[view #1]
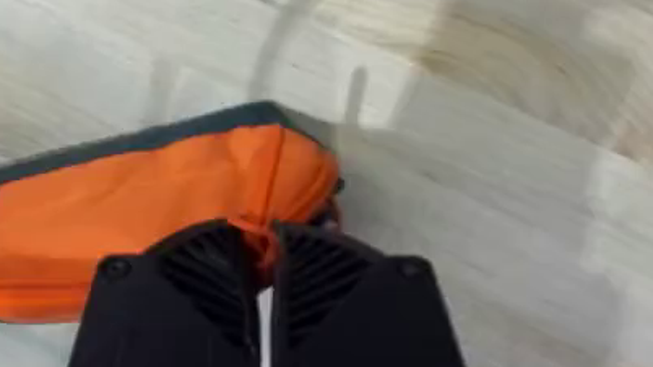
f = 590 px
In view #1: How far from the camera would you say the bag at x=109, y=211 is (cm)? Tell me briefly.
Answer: 24.4 centimetres or so.
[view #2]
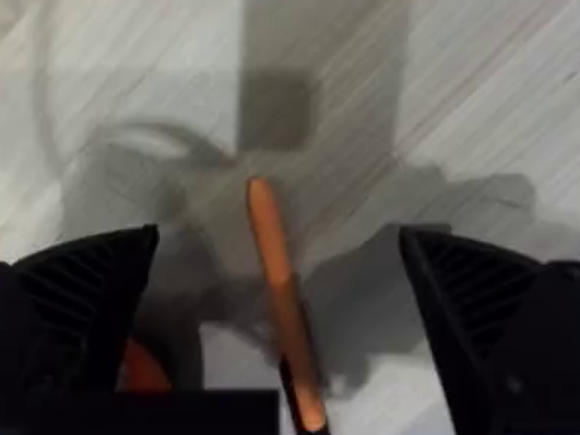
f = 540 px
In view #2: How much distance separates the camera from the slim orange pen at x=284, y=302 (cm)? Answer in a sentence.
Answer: Its depth is about 21.8 centimetres.
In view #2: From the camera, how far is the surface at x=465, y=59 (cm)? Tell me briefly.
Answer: About 19.5 centimetres from the camera.
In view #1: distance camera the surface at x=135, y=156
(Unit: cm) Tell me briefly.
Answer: 27.0 centimetres from the camera.
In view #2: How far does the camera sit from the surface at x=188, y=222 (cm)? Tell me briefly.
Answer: Around 21.5 centimetres.
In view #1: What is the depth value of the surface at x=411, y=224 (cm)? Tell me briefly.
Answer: Roughly 30.0 centimetres from the viewpoint.
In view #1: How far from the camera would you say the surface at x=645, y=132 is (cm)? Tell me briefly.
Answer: Close to 27.5 centimetres.
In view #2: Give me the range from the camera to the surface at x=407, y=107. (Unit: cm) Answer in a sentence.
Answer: I'd estimate 20.1 centimetres.
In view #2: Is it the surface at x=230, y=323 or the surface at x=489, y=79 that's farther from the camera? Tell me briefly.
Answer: Probably the surface at x=230, y=323.
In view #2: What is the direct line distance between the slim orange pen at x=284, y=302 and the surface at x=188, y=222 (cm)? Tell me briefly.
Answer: Just about 5.0 centimetres.
